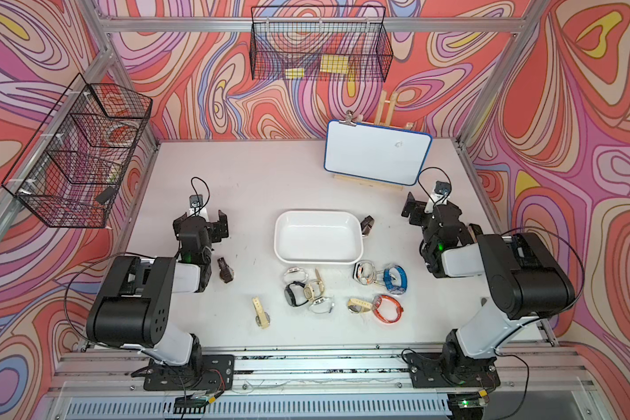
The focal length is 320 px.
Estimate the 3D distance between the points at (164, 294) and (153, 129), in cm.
87.9
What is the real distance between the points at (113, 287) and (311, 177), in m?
0.72
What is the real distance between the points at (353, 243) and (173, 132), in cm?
78.1
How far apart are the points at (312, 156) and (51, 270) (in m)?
0.79
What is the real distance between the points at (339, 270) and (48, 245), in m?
0.72
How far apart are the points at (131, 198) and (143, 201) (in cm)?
8.9
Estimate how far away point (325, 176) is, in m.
1.10
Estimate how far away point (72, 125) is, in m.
0.77
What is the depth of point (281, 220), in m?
0.94
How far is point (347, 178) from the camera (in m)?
1.08
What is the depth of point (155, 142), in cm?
124.1
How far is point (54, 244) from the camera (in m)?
0.77
